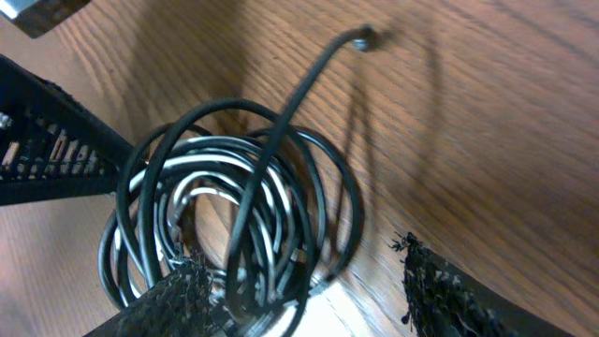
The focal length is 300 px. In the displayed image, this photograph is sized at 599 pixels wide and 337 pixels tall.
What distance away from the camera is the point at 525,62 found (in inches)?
5.50

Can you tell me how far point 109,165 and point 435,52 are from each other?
0.187 m

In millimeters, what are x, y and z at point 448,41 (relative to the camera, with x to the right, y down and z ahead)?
(78, -65, 155)

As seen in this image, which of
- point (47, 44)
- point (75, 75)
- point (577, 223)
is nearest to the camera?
point (577, 223)

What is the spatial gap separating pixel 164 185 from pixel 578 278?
20.9 cm

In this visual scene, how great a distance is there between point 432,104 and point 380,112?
0.086 feet

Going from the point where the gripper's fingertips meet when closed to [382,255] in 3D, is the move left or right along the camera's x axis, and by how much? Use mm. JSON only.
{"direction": "right", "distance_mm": 43}

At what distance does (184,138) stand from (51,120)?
85 millimetres

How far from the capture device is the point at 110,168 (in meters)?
0.170

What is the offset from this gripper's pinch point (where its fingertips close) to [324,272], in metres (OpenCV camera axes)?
(0.015, 0.022, 0.067)

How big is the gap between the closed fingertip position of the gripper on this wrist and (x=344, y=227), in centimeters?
7.2

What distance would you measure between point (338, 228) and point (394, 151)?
0.050 metres

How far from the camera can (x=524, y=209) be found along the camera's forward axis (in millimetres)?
131

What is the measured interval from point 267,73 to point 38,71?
11.38 inches

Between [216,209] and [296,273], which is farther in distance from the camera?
[216,209]

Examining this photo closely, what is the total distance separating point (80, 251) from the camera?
0.250 metres

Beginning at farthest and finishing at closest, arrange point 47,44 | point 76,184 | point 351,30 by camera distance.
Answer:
1. point 47,44
2. point 351,30
3. point 76,184

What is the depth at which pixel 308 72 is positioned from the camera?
0.595 feet

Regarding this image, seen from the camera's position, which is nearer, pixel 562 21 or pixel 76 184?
pixel 562 21

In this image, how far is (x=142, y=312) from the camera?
0.065 meters

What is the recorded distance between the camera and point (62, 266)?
0.257 m

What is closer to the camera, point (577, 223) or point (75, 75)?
point (577, 223)

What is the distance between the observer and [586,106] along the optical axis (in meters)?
0.128

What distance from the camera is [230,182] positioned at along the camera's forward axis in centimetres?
17.8

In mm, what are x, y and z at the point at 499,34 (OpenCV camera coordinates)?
(98, -65, 146)

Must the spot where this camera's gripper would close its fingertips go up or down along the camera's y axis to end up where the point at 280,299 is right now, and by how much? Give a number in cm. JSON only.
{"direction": "down", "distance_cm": 3.5}

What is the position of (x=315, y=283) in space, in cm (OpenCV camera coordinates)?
(1.0, 6.2, 16.3)
